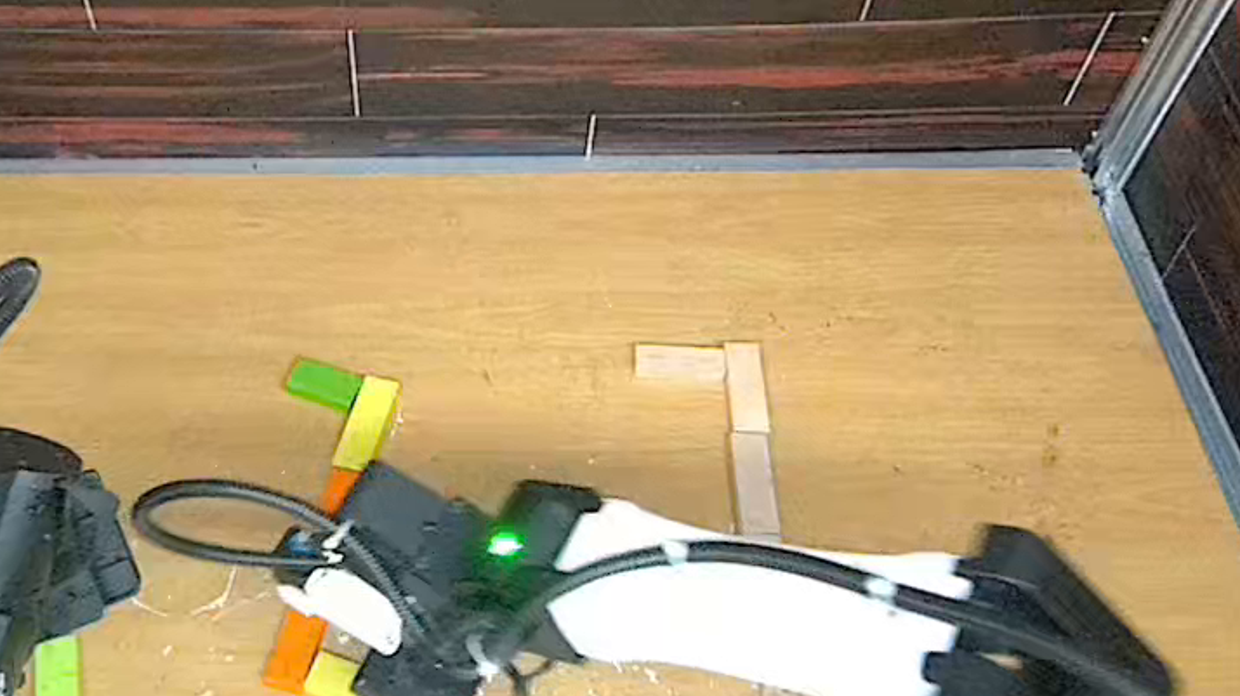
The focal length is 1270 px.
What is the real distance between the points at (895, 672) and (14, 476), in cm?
34.5
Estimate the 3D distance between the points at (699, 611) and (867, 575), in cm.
7.2
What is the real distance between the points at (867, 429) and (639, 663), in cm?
53.0
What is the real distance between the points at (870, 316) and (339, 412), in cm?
46.7
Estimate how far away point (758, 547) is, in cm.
54.2
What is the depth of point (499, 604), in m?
0.590
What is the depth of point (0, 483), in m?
0.488
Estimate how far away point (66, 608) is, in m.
0.618
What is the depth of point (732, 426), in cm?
101.8
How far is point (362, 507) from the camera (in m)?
0.660
